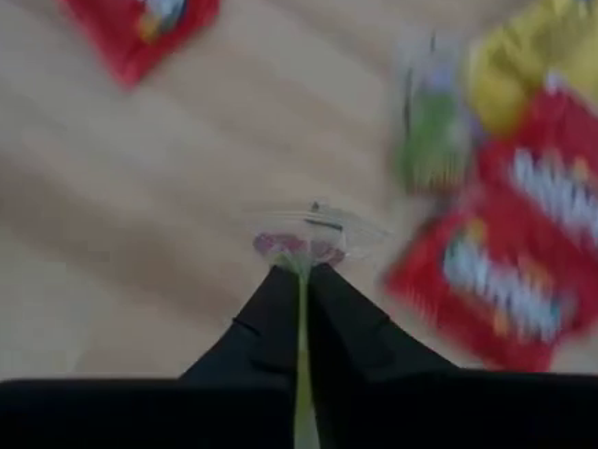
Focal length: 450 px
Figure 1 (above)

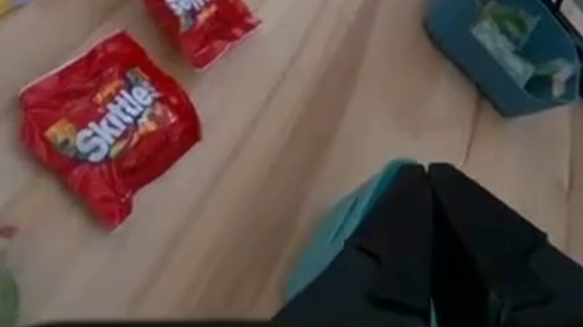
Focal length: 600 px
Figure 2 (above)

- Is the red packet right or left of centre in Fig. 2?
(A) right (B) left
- (B) left
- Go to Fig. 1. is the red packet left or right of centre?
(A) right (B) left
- (A) right
